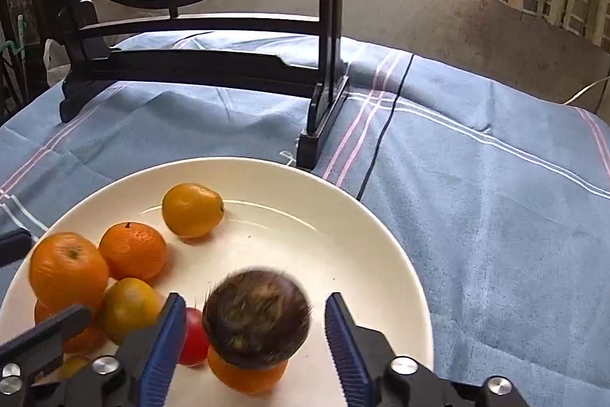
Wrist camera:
In a camera coordinate system whose z axis points into the scene, would the dark wrinkled fruit near (x=255, y=316) sit at a higher z than the small yellow fruit near (x=192, y=206)?
A: yes
B: no
B

If rows were numbered upward starting from the bottom edge, which of the small yellow fruit near (x=192, y=206) or the dark wrinkled fruit near (x=255, y=316) would be in a lower-numbered row?
A: the small yellow fruit
B: the dark wrinkled fruit
B

Does moving the small yellow fruit near (x=192, y=206) to the image centre require increasing its x-coordinate?
A: no
B: yes
B

Moving at the same steady speed straight from the camera, which could the gripper reach first, the dark wrinkled fruit near (x=255, y=316) or the small yellow fruit near (x=192, y=206)?
A: the dark wrinkled fruit
B: the small yellow fruit
A

If this picture were projected onto a translucent screen, which side would the small yellow fruit near (x=192, y=206) be on for someone watching from behind it: right or left?
A: left
B: right
B

